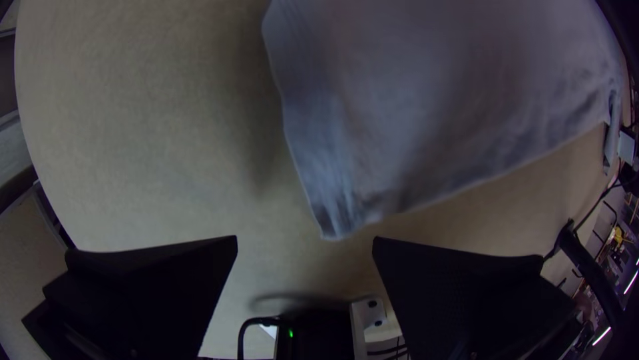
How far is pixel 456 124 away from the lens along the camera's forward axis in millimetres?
105

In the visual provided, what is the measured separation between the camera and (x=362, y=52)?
92 millimetres

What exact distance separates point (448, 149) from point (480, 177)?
35mm

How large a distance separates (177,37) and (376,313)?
241 millimetres

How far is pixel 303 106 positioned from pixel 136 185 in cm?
12.2

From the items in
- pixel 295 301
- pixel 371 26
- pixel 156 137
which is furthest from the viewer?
pixel 295 301

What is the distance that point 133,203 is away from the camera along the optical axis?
0.133m

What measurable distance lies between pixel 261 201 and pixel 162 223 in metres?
0.079

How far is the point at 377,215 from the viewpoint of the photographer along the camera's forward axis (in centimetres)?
12.8

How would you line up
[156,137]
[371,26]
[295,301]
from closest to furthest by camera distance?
[371,26], [156,137], [295,301]

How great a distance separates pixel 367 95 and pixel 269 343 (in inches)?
10.19

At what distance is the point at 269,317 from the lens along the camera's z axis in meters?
0.179

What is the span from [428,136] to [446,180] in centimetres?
3.1

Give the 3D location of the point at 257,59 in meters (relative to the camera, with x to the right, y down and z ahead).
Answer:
(-0.022, -0.059, 0.097)

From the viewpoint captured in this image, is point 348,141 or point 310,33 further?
point 348,141

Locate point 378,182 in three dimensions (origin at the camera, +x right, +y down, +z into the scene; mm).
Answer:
(40, 0, 120)

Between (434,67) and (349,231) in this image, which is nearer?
(434,67)

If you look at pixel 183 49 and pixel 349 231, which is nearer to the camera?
pixel 183 49

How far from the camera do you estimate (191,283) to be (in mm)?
65

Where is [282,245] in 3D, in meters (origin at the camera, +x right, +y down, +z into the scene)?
(-0.014, 0.039, 0.142)

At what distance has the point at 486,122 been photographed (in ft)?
0.331

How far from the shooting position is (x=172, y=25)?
8.6cm

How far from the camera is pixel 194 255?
67 millimetres
